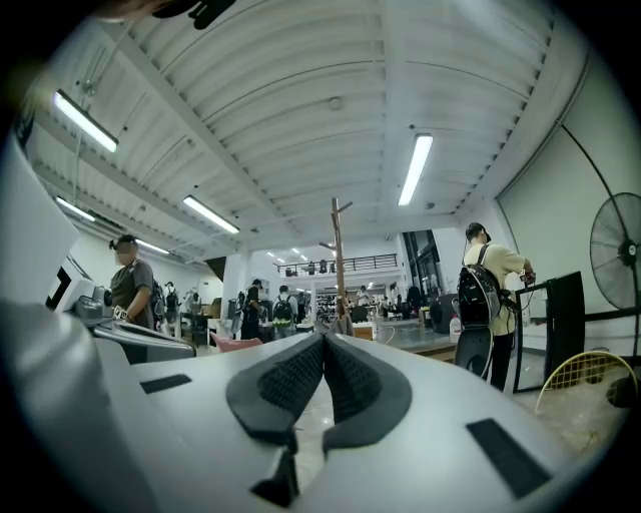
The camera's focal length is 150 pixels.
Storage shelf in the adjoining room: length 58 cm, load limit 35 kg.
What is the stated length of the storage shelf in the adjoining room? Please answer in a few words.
58 cm

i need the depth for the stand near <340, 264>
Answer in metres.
0.77 m

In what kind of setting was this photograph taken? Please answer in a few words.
A large indoor workspace

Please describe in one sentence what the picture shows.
A wide-angle view past a pair of dark gripper jaws shows a spacious white room with several people, some wearing backpacks, a tall wooden pole with short branches, and a large black fan on the right.

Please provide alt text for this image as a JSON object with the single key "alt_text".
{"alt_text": "Fisheye view from a gripper with dark jaws, with people and equipment in a bright room beneath a white ceiling."}

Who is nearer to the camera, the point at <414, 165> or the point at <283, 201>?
the point at <414, 165>

